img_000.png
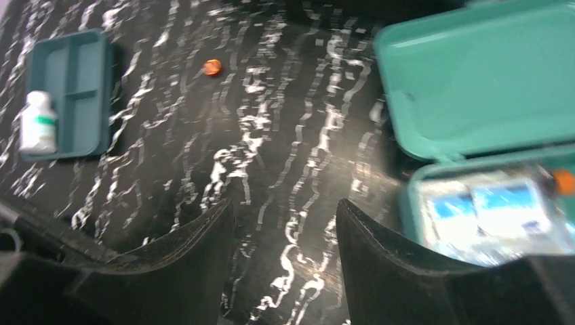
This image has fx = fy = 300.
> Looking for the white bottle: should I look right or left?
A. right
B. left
B. left
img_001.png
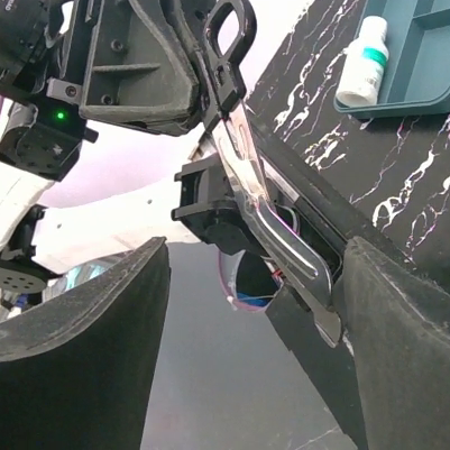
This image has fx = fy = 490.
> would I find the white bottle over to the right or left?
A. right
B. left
A. right
